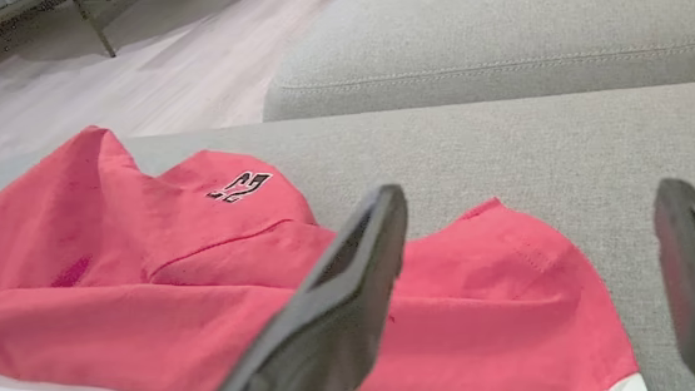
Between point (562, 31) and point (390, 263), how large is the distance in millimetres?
548

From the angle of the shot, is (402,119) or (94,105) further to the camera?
(94,105)

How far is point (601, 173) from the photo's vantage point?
0.326m

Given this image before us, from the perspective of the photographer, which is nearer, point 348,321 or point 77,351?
point 348,321

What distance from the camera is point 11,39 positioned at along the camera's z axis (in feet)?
9.464

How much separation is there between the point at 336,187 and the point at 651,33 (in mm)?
357

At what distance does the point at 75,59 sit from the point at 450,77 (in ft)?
6.660

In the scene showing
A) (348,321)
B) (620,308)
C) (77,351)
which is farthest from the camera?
(77,351)

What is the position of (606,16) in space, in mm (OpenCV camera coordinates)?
(255, -180, 572)

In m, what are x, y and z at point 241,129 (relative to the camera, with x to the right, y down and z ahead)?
(-0.088, -0.058, 0.575)

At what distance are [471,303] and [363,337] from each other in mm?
164

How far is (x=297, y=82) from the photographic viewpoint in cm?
71.1

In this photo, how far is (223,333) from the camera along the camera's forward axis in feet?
0.855

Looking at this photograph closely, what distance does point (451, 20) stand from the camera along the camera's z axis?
0.662 meters

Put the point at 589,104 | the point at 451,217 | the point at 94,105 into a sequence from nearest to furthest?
the point at 451,217
the point at 589,104
the point at 94,105

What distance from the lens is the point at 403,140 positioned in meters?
0.439

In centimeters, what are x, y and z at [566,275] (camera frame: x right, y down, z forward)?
(8.9, 3.4, 24.5)

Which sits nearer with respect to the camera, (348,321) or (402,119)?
(348,321)

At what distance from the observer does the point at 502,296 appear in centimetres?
25.2

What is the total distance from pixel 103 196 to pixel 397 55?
1.228ft

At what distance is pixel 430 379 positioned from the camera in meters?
0.242

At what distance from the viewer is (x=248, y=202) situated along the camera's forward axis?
349 mm
